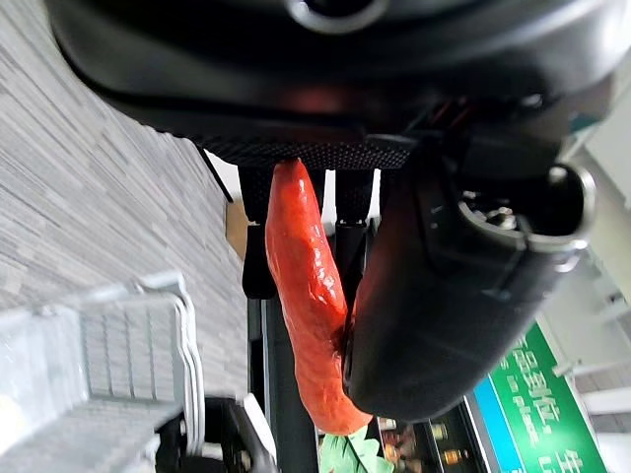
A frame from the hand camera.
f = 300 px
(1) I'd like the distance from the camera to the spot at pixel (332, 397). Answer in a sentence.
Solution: Relative to the camera, the spot at pixel (332, 397) sits at a depth of 104 millimeters.
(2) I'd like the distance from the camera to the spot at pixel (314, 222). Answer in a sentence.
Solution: Relative to the camera, the spot at pixel (314, 222) sits at a depth of 79 millimeters.
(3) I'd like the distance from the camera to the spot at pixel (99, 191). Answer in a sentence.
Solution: Relative to the camera, the spot at pixel (99, 191) sits at a depth of 1159 millimeters.
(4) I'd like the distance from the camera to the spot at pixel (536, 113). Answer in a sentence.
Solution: Relative to the camera, the spot at pixel (536, 113) sits at a depth of 49 millimeters.
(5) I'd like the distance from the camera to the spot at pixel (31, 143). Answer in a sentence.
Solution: Relative to the camera, the spot at pixel (31, 143) sits at a depth of 899 millimeters.
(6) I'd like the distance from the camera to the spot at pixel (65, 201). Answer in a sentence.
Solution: Relative to the camera, the spot at pixel (65, 201) sits at a depth of 995 millimeters.
